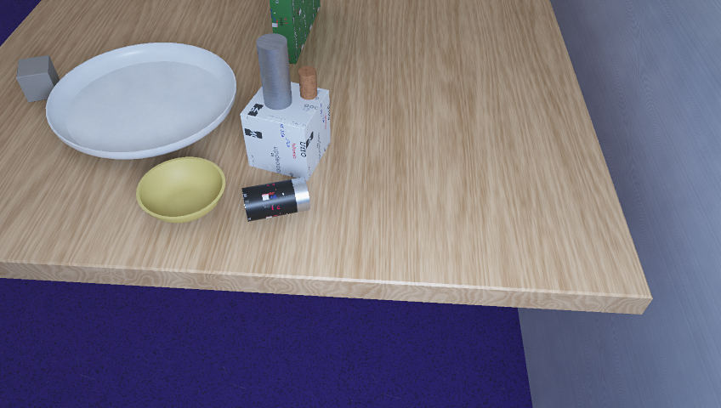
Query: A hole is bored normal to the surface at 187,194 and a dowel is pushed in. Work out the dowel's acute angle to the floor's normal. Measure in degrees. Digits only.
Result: 0
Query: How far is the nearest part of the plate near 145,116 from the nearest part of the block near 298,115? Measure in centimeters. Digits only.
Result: 5
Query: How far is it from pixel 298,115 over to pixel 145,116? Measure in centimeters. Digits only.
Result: 21
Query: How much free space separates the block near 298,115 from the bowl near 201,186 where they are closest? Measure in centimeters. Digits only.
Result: 4
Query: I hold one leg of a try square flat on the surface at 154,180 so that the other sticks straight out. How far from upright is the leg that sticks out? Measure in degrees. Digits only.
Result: 61
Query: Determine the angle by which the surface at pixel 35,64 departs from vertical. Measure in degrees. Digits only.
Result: 90
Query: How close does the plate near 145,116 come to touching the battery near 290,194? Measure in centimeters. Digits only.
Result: 10
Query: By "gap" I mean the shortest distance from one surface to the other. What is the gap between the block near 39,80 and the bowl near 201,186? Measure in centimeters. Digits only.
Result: 21
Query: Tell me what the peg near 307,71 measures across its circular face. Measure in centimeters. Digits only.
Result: 2
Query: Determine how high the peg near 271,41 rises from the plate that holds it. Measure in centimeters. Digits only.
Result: 7
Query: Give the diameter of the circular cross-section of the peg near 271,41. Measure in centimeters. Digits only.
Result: 3
